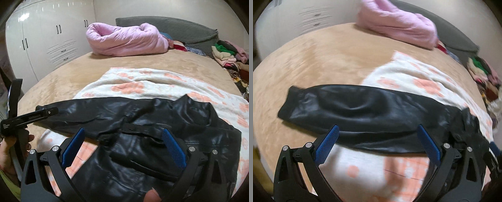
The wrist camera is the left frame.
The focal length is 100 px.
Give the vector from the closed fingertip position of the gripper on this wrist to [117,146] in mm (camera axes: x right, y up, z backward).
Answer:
(-15, -60, -64)

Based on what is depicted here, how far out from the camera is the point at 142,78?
0.44 m

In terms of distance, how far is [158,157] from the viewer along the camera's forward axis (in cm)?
16.4

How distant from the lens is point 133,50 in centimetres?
79.3

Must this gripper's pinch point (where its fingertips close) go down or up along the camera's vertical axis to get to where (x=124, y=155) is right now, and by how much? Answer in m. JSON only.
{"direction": "down", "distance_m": 0.077}

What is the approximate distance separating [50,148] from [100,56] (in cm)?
100.2

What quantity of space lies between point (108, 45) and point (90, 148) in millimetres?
864

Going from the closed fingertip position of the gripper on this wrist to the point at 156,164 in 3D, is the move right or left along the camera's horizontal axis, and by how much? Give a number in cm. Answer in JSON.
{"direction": "right", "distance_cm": 6.4}

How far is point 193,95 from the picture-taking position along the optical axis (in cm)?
34.0

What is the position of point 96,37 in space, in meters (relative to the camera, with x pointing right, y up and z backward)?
(-0.251, 0.595, -0.711)

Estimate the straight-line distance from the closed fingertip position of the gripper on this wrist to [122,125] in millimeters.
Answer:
121

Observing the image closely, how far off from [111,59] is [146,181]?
0.89 metres

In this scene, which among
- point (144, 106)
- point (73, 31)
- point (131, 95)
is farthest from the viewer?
point (73, 31)

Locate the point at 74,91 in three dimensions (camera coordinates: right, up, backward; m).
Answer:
(-0.256, 0.057, -0.448)

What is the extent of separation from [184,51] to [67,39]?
7.475ft

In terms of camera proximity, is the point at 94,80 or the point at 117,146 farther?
the point at 94,80

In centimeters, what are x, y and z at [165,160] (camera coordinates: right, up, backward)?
(8.6, -12.0, -15.5)

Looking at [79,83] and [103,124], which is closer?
[103,124]

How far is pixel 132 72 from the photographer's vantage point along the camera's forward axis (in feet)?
1.70

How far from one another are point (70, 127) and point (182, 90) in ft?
1.53

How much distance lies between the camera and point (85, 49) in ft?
6.59

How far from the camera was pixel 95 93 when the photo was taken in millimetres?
397

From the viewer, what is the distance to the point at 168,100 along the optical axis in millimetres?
309

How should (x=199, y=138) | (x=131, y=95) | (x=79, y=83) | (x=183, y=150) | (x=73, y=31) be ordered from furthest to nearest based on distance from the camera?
(x=73, y=31) > (x=79, y=83) > (x=131, y=95) > (x=199, y=138) > (x=183, y=150)

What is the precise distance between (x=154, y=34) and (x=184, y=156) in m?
0.98

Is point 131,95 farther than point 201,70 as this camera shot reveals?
No

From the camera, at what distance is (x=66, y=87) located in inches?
19.72
